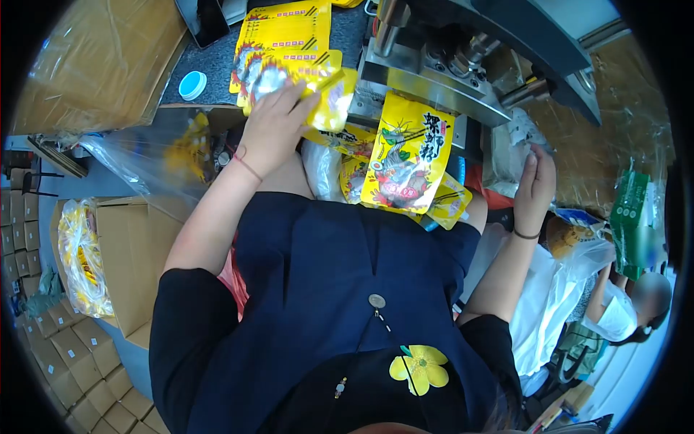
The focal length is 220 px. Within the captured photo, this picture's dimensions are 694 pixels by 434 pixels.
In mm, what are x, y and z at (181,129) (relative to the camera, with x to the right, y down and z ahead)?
(-579, -321, 615)

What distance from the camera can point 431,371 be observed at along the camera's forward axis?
0.203 meters

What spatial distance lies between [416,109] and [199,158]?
2.494 feet

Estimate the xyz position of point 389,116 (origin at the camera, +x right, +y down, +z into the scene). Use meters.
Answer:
(0.069, -0.144, 0.291)

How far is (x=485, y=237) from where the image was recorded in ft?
3.164

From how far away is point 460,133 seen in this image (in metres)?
0.349

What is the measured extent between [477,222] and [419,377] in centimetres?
48.6

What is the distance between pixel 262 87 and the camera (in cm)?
32.4

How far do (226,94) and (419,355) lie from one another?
50.6cm

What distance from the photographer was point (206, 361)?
0.500ft

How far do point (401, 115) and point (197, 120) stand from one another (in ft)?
2.464

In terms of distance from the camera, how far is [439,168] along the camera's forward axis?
12.28 inches

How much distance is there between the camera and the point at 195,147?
0.664m

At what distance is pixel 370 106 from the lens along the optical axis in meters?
0.340

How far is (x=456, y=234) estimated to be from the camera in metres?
0.499

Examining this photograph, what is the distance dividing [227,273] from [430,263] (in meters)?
0.552

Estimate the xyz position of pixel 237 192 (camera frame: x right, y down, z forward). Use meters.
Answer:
(-0.143, -0.035, 0.285)
